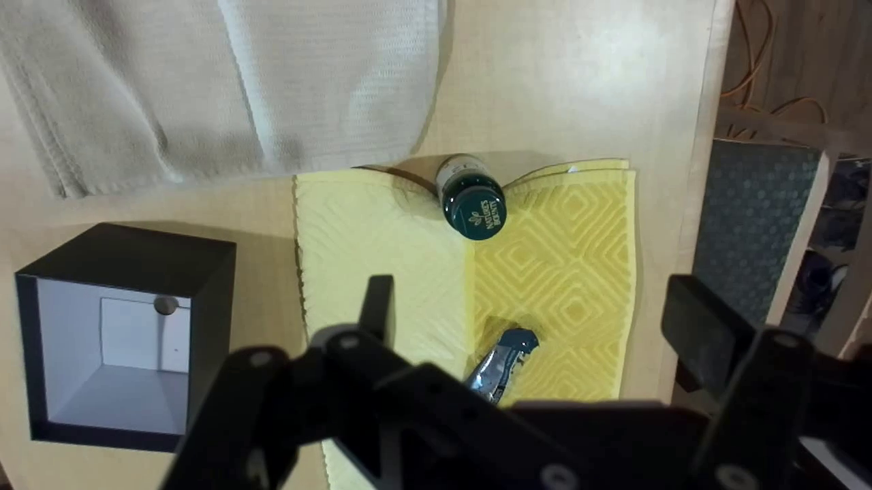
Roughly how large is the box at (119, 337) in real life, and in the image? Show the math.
Real size ≈ 18.6 cm
Endpoints: (110, 446), (129, 227)
Apparent size = √((129 − 110)² + (446 − 227)²) = 220 px
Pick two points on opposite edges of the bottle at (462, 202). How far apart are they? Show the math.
Real size ≈ 4.6 cm
Endpoints: (445, 215), (494, 179)
Apparent size = √((494 − 445)² + (215 − 179)²) = 61 px
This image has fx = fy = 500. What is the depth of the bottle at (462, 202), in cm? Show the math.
Distance from the camera = focal length × real size / apparent size = 500 × 4.6 / 61 = 37.7 cm
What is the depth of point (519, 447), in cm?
7.5
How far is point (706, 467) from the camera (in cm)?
7.2
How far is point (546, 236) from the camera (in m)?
0.476
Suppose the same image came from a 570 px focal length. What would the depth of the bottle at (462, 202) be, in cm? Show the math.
Distance from the camera = focal length × real size / apparent size = 570 × 4.6 / 61 = 43.0 cm
